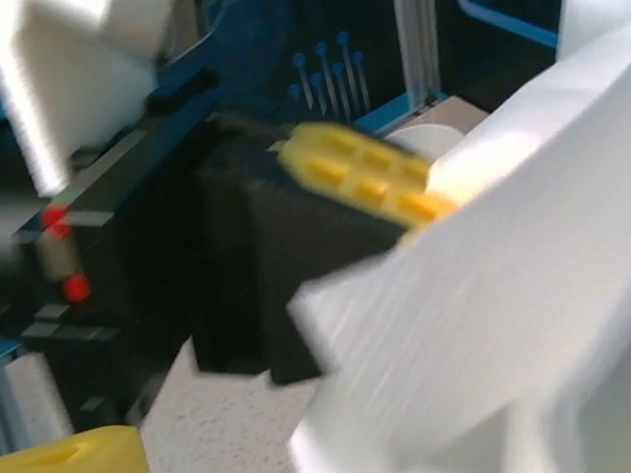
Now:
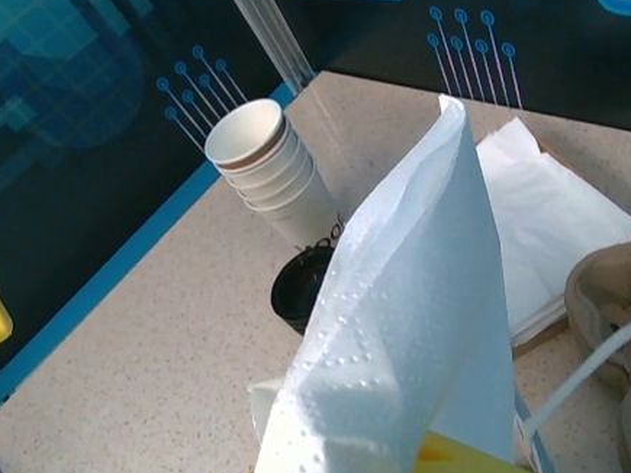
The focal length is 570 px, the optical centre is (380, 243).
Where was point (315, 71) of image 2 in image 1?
[444, 93]
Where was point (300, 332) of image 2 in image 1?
hidden
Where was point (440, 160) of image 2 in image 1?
moved
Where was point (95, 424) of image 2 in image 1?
hidden
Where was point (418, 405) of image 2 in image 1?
moved
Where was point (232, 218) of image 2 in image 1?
hidden
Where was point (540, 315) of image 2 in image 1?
out of view
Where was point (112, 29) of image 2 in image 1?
out of view
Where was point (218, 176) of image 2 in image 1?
hidden
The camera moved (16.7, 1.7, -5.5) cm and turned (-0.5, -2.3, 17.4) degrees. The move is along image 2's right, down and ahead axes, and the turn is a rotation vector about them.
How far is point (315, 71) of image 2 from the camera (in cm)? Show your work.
In image 1: (444, 93)
Lens distortion: small
With the camera's turn undone = (444, 93) rotated by (0.5, 2.3, -17.4) degrees = (418, 71)
Shift in x = 418 - 315 = 103 px
Pixels from centre = 418 - 380 = 38 px
Depth = (focal length * move right - pixels from centre * move ahead) / shift = (570 * 16.7 - 38 * (-5.5)) / 103 = (9519 - (-209)) / 103 = 9728 / 103 = 94.4 cm
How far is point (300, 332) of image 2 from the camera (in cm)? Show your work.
In image 1: hidden, so can't triangulate
Depth ≈ 58.7 cm
